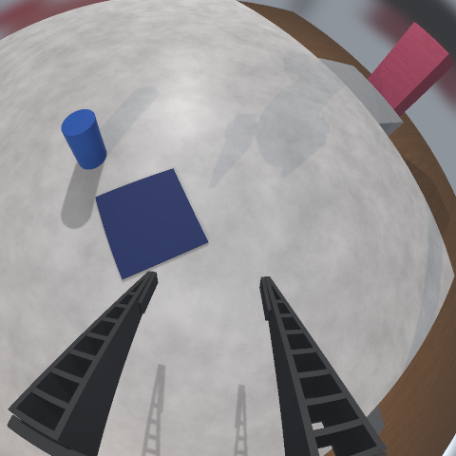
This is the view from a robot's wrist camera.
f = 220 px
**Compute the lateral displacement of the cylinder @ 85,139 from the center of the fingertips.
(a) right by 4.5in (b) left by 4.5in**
(b) left by 4.5in

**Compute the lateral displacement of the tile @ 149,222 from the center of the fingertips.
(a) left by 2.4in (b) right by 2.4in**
(a) left by 2.4in

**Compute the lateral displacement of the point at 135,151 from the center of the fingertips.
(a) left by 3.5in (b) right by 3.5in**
(a) left by 3.5in

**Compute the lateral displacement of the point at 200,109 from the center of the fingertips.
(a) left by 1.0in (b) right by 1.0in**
(a) left by 1.0in

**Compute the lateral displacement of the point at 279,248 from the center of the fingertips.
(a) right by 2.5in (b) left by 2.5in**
(a) right by 2.5in

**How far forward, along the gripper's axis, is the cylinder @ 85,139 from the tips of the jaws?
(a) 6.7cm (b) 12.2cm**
(a) 6.7cm

